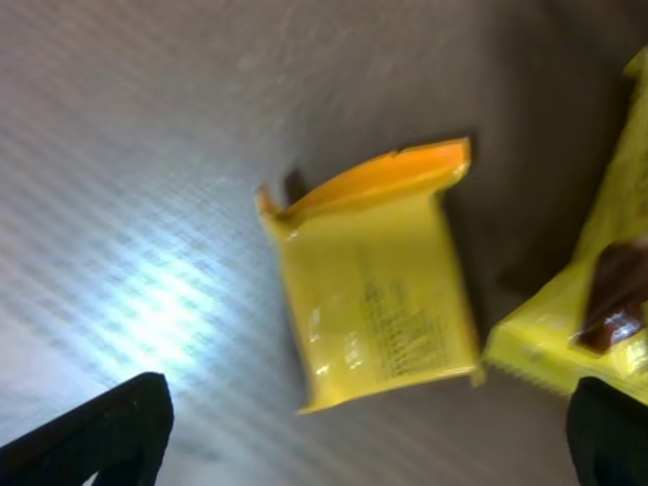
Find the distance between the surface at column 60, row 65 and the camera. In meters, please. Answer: I'd say 0.141 m.
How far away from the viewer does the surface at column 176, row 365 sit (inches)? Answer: About 6.0 in.
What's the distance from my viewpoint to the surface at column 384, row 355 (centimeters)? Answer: Maybe 12.5 cm.
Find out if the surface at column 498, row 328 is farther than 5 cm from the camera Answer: yes
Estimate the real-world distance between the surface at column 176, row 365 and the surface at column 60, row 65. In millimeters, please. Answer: Just about 101 mm.
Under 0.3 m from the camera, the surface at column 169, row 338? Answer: yes
